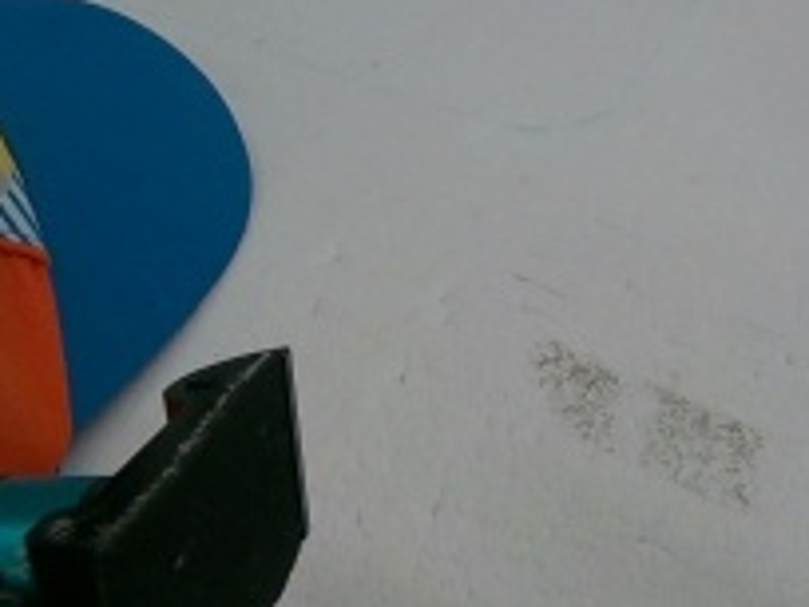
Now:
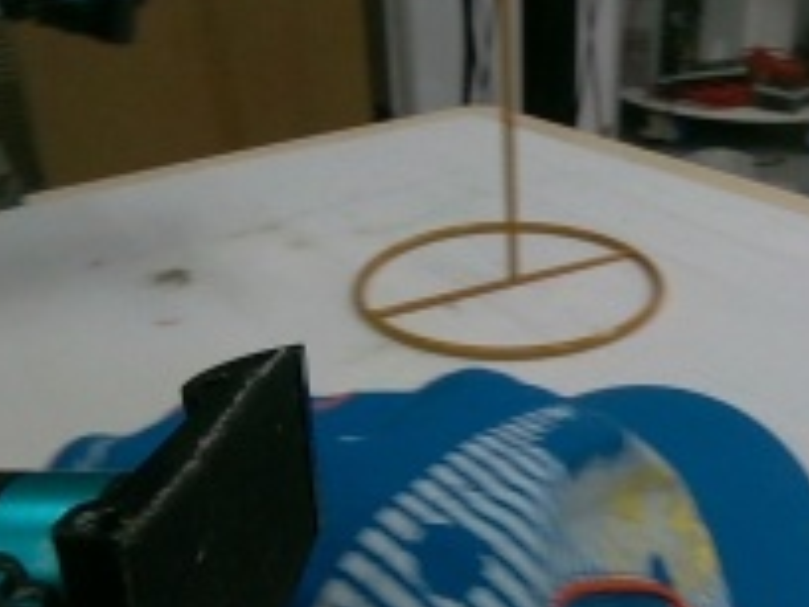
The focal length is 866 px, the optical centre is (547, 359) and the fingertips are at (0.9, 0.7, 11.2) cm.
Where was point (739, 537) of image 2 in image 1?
[110, 162]
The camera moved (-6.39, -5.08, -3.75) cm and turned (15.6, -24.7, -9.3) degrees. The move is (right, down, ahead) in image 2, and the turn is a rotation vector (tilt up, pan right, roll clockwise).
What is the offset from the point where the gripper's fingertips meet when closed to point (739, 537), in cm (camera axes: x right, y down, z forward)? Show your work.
Match in image 1: (110, 162)
Lens distortion: small
With the camera's turn undone = (110, 162) rotated by (-15.6, 24.7, 9.3) degrees = (536, 380)
Disparity in x = 536 - 739 = -203 px
Pixels from centre = 536 - 547 = -11 px
Depth = (focal length * move right - pixels from centre * move ahead) / disparity = (866 * (-6.39) - (-11) * (-3.75)) / (-203) = (-5533.74 - 41.25) / (-203) = -5574.99 / (-203) = 27.5 cm
Right of the camera = (x - centre x) * depth / focal length = (739 - 547) * 27.5 / 866 = 6.1 cm
Down from the camera = (y - centre y) * depth / focal length = (537 - 359) * 27.5 / 866 = 5.7 cm
From the fingertips = (right, down, depth) - fingertips = (6.1, 5.7, 27.5) - (0.9, 0.7, 11.2) = (5.2, 5.0, 16.3) cm
Between the fingers? no
